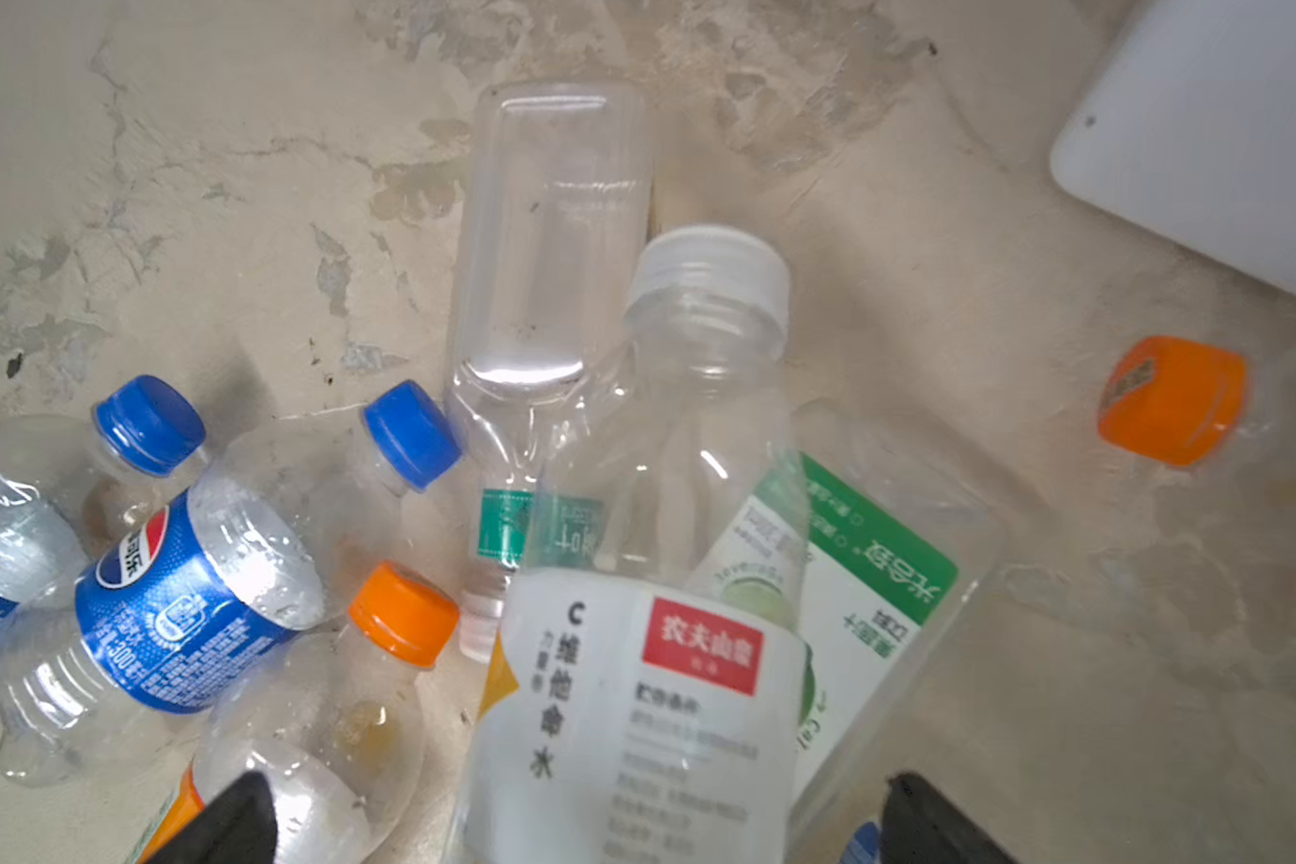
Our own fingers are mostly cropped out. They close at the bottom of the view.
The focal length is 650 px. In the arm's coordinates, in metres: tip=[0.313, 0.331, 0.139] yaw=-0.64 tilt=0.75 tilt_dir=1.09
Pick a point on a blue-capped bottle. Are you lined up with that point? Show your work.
Blue-capped bottle: at (107, 664)
Going straight down, the gripper lands at: (583, 816)
Gap right in the image ≈ -0.143 m
Gap up in the image ≈ 0.023 m
Image right, in the arm's axes = (cos(yaw), sin(yaw)) = (cos(-0.64), sin(-0.64)) = (0.802, -0.597)
Image up, in the arm's axes = (-sin(yaw), cos(yaw)) = (0.597, 0.802)
Move = gap right · image right + gap up · image up = -0.143 · (0.802, -0.597) + 0.023 · (0.597, 0.802) = (-0.101, 0.104) m
Goal = tip + move = (0.313, 0.331) + (-0.101, 0.104) = (0.212, 0.435) m
Length of the move = √((-0.101)² + 0.104²) = 0.145 m
Lined up (within 0.02 m)? 0.145 ≥ 0.02, so no
